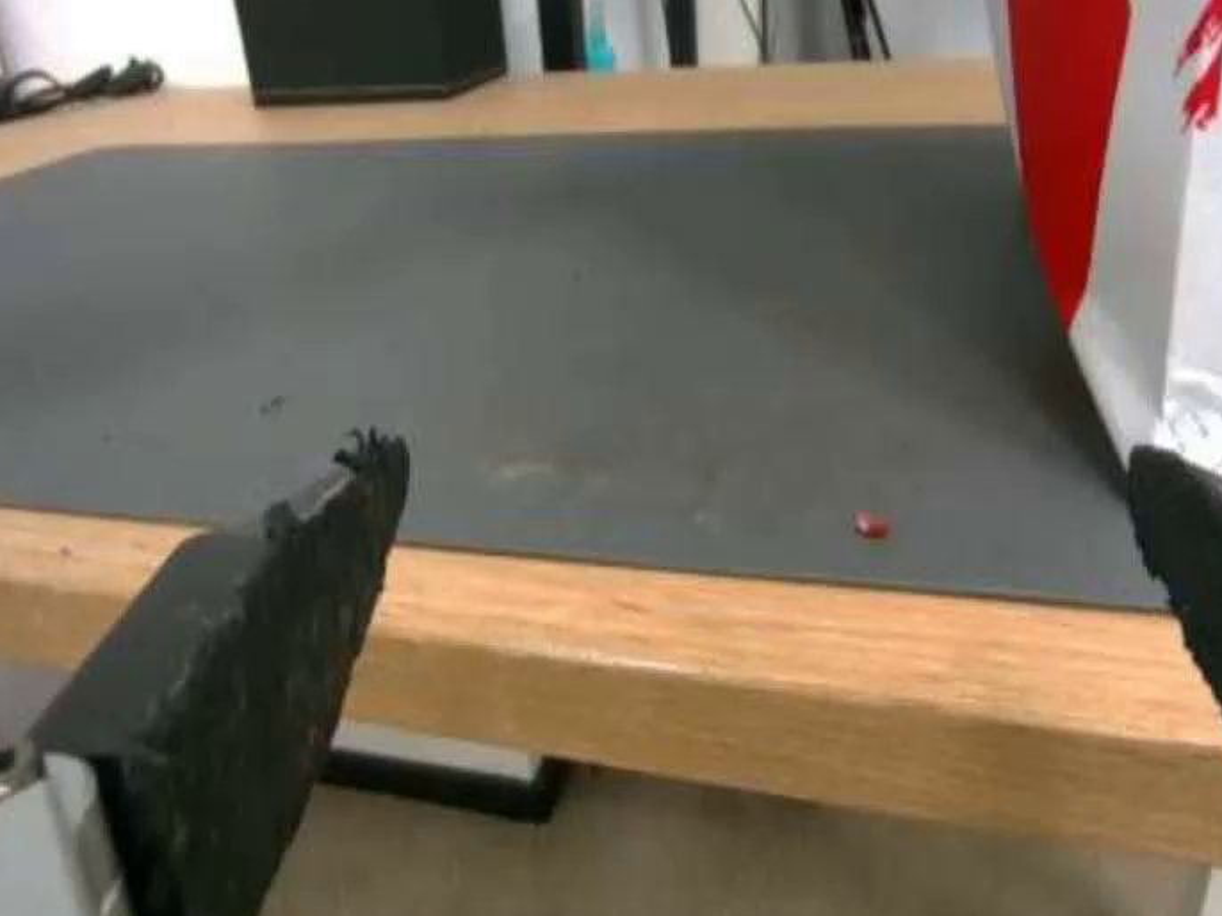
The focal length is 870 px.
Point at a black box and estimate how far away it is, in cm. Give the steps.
Location: (398, 18)
Edges: (243, 35), (501, 12)
Size in the image = √((501 - 243)² + (35 - 12)²) = 259 px
Actual size ≈ 22.8 cm
Depth = focal length × actual size / size in the image = 870 × 22.8 / 259 = 76.6 cm
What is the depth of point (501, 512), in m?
0.259
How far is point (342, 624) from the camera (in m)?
0.107
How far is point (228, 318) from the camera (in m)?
0.393
